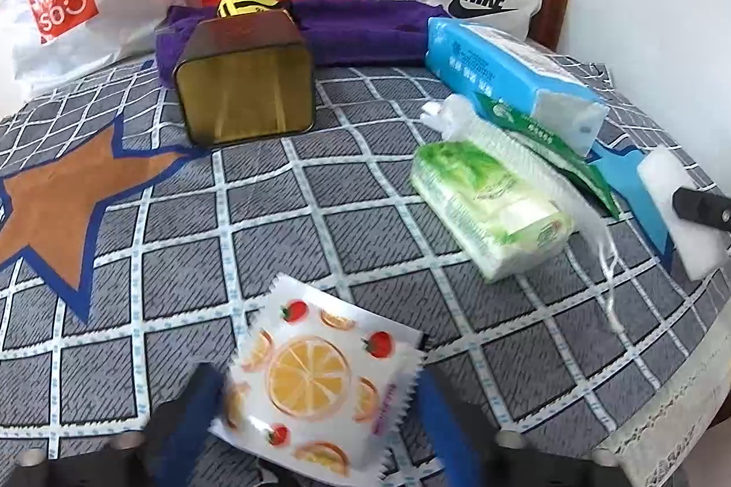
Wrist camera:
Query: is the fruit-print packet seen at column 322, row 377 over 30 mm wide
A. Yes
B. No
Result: A. Yes
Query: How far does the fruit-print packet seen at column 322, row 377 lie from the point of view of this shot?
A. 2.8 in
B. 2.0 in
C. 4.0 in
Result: C. 4.0 in
